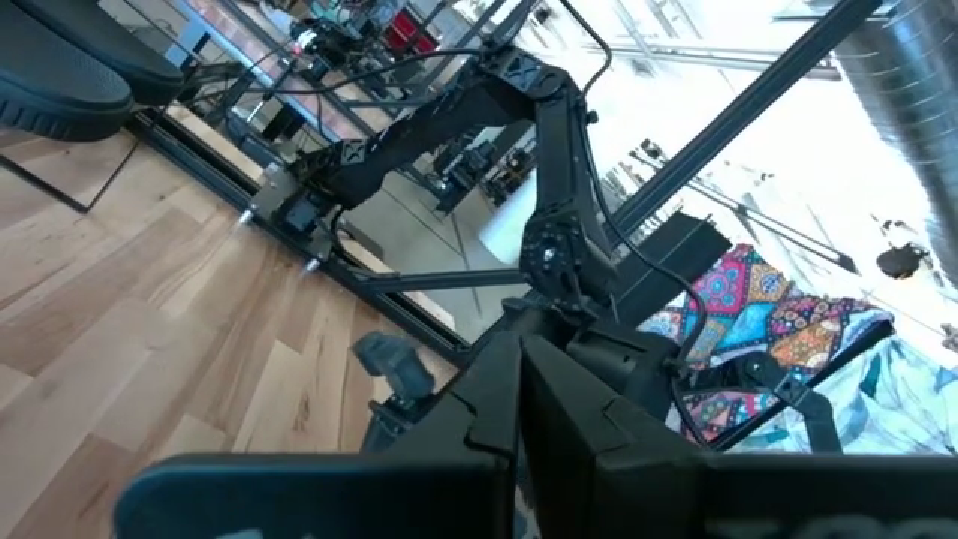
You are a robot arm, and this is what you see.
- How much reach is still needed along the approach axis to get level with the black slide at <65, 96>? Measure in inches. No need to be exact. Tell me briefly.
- About 6 inches.
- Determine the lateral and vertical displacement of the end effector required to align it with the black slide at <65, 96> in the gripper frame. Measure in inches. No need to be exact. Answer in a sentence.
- Move 8 inches left and 2 inches up.
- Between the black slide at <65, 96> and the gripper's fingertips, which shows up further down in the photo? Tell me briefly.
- The gripper's fingertips are further down in the photo.
